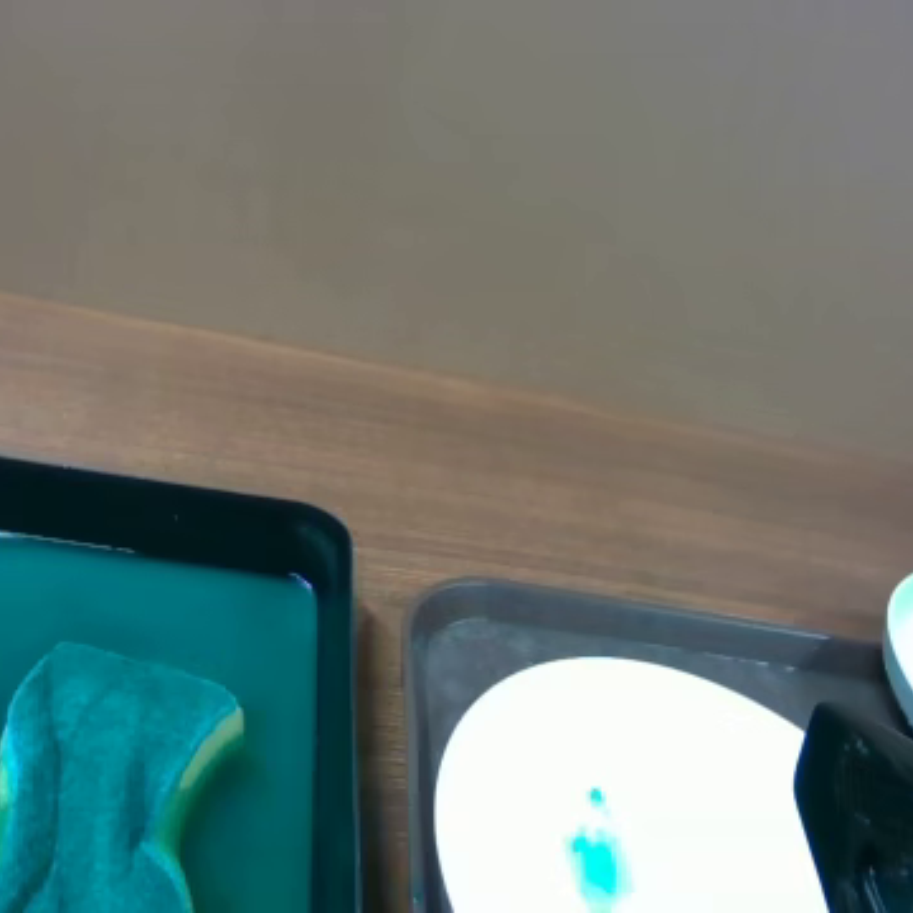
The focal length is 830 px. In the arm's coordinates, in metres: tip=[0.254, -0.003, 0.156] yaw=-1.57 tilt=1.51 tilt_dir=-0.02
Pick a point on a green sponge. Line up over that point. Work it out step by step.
Green sponge: pixel (120, 724)
Spot straight below the gripper: below the picture
Error right in the picture ≈ -0.054 m
Error up in the picture ≈ 0.113 m
Picture right, in the arm's axes = (cos(yaw), sin(yaw)) = (cos(-1.57), sin(-1.57)) = (0.001, -1.000)
Picture up, in the arm's axes = (-sin(yaw), cos(yaw)) = (1.000, 0.001)
Move = error right × picture right + error up × picture up = -0.054 × (0.001, -1.000) + 0.113 × (1.000, 0.001) = (0.113, 0.054) m
Target = tip + move = (0.254, -0.003) + (0.113, 0.054) = (0.367, 0.051) m
Distance to move = √(0.113² + 0.054²) = 0.125 m
Lined up before the move (within 0.02 m)? 0.125 ≥ 0.02, so no
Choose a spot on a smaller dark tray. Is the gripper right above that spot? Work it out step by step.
Smaller dark tray: pixel (493, 625)
Spot straight below the gripper: below the picture
Error right in the picture ≈ 0.087 m
Error up in the picture ≈ 0.228 m
Picture right, in the arm's axes = (cos(yaw), sin(yaw)) = (cos(-1.57), sin(-1.57)) = (0.001, -1.000)
Picture up, in the arm's axes = (-sin(yaw), cos(yaw)) = (1.000, 0.001)
Move = error right × picture right + error up × picture up = 0.087 × (0.001, -1.000) + 0.228 × (1.000, 0.001) = (0.228, -0.087) m
Target = tip + move = (0.254, -0.003) + (0.228, -0.087) = (0.482, -0.090) m
Distance to move = √(0.228² + (-0.087)²) = 0.244 m
Lined up (within 0.02 m)? 0.244 ≥ 0.02, so no
